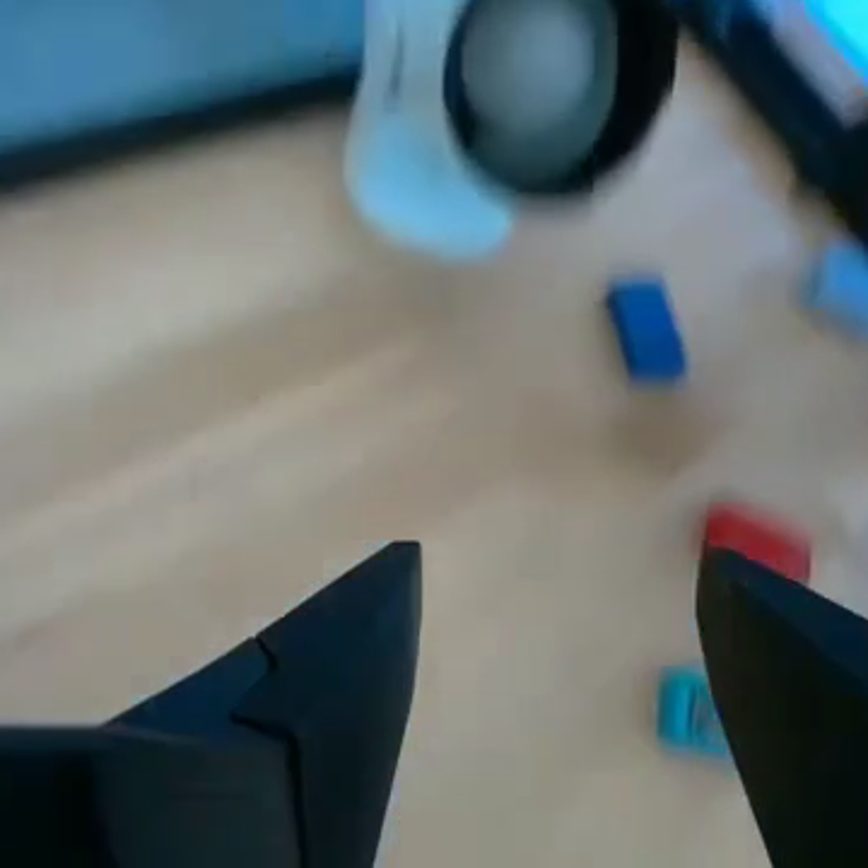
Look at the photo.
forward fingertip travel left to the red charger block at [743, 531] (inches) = 12
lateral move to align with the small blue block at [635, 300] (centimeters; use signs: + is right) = +8
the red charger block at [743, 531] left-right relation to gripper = right
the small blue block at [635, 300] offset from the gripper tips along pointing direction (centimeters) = 37
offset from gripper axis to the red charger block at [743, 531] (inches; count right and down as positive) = +5, +5
